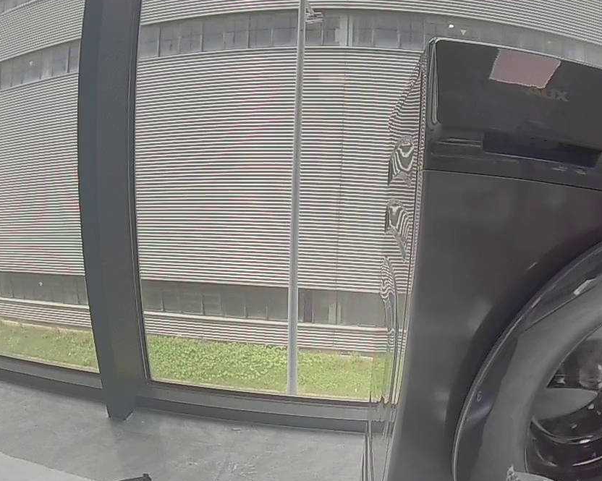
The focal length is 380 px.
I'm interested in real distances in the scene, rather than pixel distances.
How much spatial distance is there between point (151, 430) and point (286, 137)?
925 mm

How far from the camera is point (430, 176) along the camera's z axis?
32.4 cm

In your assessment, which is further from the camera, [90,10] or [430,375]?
[90,10]

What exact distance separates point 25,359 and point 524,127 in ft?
5.530

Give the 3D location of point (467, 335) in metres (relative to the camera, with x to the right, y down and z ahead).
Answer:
(0.164, 0.091, 0.340)

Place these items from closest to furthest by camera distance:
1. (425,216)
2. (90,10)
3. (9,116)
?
1. (425,216)
2. (90,10)
3. (9,116)

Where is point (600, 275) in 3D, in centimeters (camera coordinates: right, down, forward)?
(30.3, 2.8, 31.4)

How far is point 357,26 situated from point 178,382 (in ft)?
3.897

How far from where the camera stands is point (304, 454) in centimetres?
90.7

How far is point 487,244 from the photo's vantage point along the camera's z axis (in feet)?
1.063

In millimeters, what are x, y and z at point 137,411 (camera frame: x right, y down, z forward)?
(-531, 536, 1073)

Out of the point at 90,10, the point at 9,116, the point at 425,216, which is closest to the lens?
the point at 425,216

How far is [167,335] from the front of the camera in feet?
3.727

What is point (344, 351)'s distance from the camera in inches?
41.62

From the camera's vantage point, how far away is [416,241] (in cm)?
34.0

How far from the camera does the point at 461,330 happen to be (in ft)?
1.116

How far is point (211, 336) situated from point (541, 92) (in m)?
1.047

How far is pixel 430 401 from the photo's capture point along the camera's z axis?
0.355 metres

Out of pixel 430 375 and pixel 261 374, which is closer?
pixel 430 375

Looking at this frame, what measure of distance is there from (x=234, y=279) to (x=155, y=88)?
0.600 metres

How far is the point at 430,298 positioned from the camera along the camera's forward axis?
0.340 meters

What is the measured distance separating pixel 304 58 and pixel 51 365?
135.4cm
